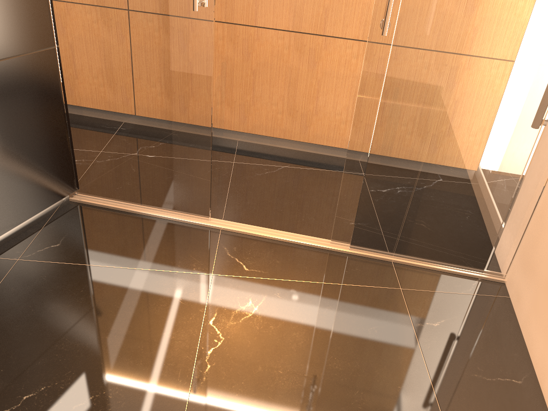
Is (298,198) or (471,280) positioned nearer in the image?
(471,280)

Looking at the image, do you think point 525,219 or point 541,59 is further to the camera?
point 525,219

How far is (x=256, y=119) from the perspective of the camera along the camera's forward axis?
379cm

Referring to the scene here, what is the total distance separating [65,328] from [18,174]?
93cm

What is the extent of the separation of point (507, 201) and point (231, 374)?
1600mm

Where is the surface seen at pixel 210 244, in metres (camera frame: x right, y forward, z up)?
(-0.36, 2.70, -0.22)

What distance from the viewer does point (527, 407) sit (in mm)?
1942

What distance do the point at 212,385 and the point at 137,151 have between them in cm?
143

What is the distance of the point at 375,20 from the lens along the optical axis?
2.14m

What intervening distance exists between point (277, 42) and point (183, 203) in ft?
4.75

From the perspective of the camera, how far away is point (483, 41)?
2.07 metres

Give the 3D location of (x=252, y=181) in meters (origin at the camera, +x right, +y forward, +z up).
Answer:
(-0.15, 3.39, 0.17)

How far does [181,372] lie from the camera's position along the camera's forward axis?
194cm

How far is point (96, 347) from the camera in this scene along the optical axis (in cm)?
201

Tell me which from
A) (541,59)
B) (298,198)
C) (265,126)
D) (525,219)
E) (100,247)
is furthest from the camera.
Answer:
(265,126)

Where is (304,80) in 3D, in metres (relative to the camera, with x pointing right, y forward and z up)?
(0.23, 3.56, 0.94)

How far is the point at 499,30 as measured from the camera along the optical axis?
2.03 meters

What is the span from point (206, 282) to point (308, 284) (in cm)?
53

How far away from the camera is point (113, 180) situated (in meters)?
2.87

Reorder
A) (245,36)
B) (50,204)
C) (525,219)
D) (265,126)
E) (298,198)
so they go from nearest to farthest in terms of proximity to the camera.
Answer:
(525,219)
(50,204)
(298,198)
(245,36)
(265,126)

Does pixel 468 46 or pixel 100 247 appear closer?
pixel 468 46

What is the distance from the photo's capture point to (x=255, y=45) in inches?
138

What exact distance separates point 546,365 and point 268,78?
2.58 m
